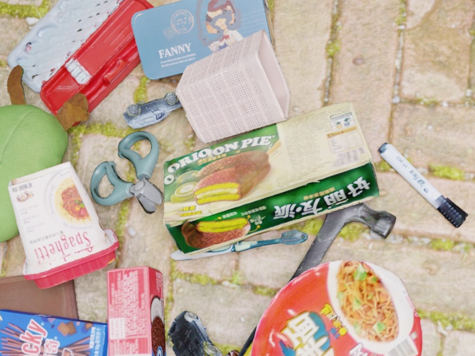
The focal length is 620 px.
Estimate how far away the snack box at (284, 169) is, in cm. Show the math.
Edge pixels: (163, 212), (367, 146)
Real span ~ 24.9 cm
Span in pixels = sqrt((367 - 163)**2 + (212 - 146)**2) = 214 px
Depth = focal length * real span / span in pixels = 620 * 24.9 / 214 = 72.1 cm
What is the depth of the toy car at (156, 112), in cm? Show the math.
Edge pixels: (125, 120), (180, 102)
Real span ~ 7.5 cm
Span in pixels = sqrt((180 - 125)**2 + (120 - 102)**2) = 58 px
Depth = focal length * real span / span in pixels = 620 * 7.5 / 58 = 80.2 cm
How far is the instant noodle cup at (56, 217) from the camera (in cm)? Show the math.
Edge pixels: (40, 170), (76, 277)
Real span ~ 13.7 cm
Span in pixels = sqrt((76 - 40)**2 + (277 - 170)**2) = 113 px
Depth = focal length * real span / span in pixels = 620 * 13.7 / 113 = 75.2 cm
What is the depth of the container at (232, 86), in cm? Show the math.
Edge pixels: (186, 115), (282, 71)
Real span ~ 12.7 cm
Span in pixels = sqrt((282 - 186)**2 + (115 - 71)**2) = 106 px
Depth = focal length * real span / span in pixels = 620 * 12.7 / 106 = 74.3 cm
